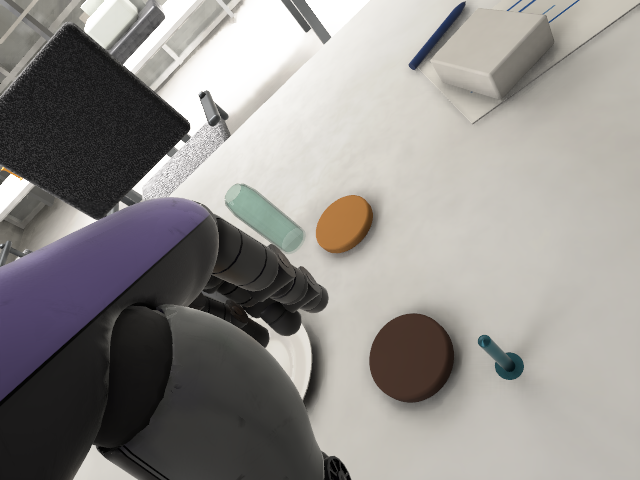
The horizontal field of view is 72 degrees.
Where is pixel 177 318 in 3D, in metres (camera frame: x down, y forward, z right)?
(0.023, 0.128, -0.042)

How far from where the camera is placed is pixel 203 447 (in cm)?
12.0

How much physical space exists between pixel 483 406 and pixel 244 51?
3695mm

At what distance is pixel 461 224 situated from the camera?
56.2 cm

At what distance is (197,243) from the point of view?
0.178m

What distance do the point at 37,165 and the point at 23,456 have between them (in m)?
1.464

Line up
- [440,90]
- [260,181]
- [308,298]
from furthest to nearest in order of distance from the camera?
[260,181]
[440,90]
[308,298]

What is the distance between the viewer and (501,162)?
0.574m

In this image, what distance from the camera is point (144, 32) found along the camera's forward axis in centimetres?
245.7

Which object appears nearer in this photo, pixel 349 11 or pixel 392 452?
pixel 392 452

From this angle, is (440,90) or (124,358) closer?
(124,358)

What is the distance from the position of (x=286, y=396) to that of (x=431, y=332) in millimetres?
380

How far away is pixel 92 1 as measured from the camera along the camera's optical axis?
245.2 centimetres

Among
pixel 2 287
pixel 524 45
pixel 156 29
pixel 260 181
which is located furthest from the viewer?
pixel 156 29

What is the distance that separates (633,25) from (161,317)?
0.685m

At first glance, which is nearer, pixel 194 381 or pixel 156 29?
pixel 194 381

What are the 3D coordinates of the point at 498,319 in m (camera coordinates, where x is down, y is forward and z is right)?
(0.085, 0.472, 0.192)

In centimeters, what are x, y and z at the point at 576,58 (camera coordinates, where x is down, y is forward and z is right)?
(-24.2, 58.6, 34.2)

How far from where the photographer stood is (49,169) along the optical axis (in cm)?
131.4

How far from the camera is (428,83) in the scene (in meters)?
0.748

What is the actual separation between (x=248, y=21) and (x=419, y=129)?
3.795 metres

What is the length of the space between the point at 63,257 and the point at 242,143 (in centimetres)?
97.6

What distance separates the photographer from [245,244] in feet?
0.791
